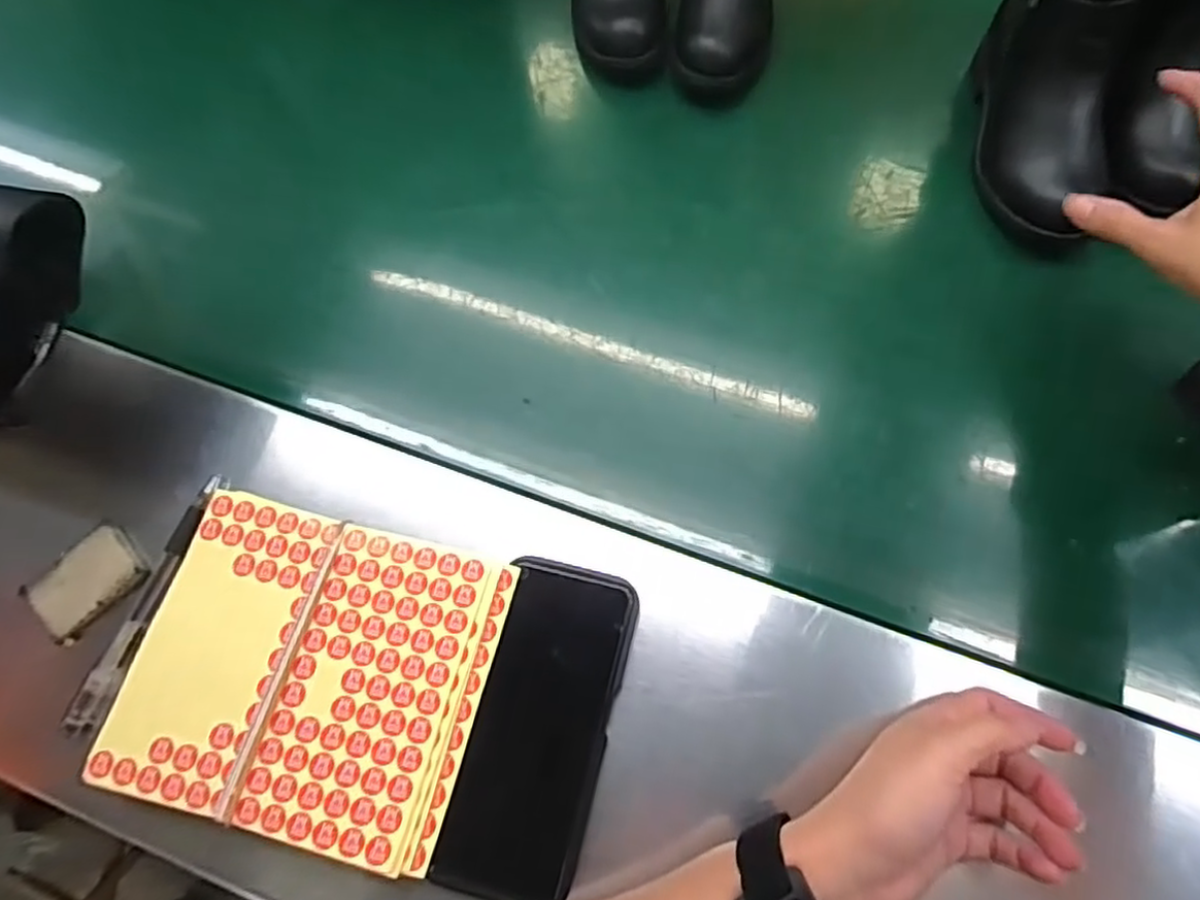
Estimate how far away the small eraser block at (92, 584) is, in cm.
42.4
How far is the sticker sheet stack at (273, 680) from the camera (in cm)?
38.6
